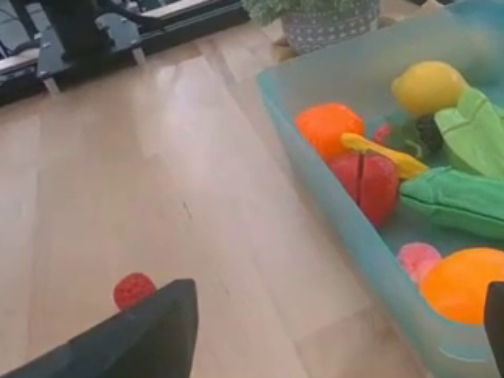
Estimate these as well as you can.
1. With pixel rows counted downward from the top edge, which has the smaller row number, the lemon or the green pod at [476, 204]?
the lemon
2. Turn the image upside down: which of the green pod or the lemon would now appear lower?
the lemon
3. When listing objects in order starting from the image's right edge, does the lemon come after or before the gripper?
before
